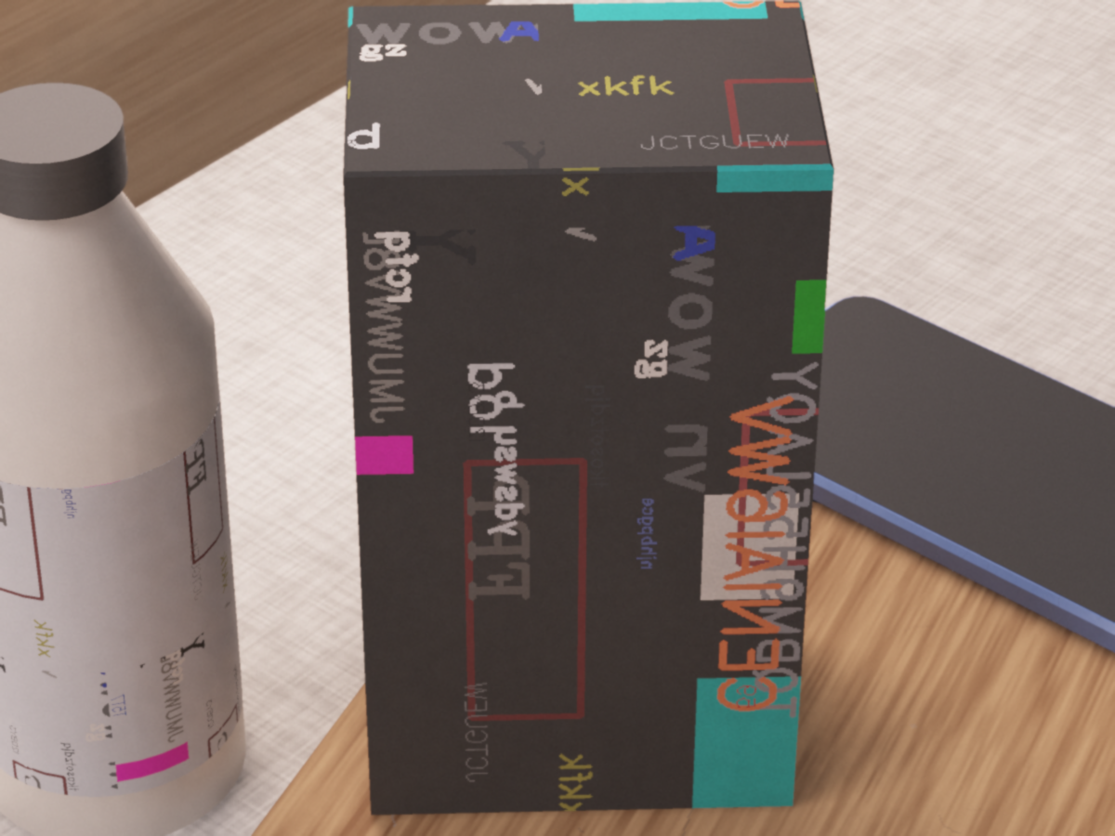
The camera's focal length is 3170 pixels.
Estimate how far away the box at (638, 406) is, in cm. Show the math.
Physical size ≈ 9.3 cm
Endpoints: (353, 410), (819, 404)
Size in the image = √((819 − 353)² + (410 − 404)²) = 466 px
Distance from the camera = focal length × physical size ÷ size in the image = 3170 × 9.3 ÷ 466 = 63.3 cm
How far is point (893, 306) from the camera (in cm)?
84.0
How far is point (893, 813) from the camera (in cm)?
69.7
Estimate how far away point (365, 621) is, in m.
0.662
